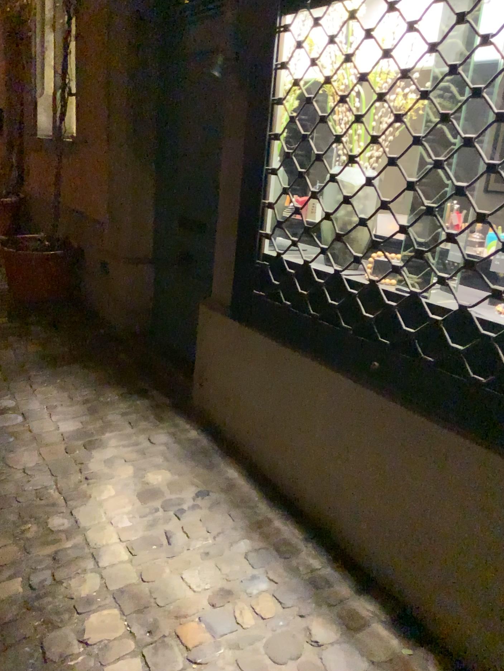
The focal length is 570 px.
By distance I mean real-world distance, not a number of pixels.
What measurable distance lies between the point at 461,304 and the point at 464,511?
1.84ft

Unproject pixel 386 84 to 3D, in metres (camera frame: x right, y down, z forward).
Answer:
(0.42, -0.78, 1.76)

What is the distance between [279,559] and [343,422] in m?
0.49

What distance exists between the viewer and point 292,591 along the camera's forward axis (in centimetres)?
175

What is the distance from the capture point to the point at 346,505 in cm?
195

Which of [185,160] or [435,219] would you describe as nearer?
[435,219]

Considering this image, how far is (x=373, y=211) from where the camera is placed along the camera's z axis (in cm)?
181

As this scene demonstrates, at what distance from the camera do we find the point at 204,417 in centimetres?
268

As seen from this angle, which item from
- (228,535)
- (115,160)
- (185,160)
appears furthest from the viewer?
(115,160)

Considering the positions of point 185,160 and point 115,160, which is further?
point 115,160

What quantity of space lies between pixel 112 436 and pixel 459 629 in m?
1.51

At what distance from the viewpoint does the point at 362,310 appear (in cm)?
185

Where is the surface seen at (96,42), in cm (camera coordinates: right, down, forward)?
(-99, -188, 362)

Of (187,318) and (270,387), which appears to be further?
(187,318)

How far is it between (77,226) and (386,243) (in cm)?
281

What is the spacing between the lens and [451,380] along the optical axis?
5.19 ft

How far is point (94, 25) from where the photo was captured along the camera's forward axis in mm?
3636

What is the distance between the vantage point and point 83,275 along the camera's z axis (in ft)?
13.1

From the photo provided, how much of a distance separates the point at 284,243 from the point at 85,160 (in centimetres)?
219

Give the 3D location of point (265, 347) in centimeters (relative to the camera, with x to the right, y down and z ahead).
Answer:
(6, 5, 229)

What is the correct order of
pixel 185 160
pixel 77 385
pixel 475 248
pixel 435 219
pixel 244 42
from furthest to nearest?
pixel 185 160
pixel 77 385
pixel 244 42
pixel 435 219
pixel 475 248

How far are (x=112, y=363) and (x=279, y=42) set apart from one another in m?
1.84

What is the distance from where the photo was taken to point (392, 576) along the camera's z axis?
5.88 feet
